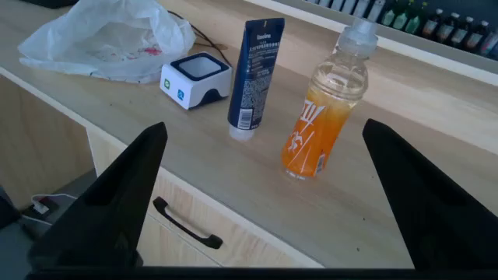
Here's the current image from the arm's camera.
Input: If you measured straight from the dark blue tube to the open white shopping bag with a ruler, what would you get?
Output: Approx. 19.6 in
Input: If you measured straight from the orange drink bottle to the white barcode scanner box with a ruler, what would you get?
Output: Approx. 10.0 in
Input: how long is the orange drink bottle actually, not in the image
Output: Approx. 8.6 in
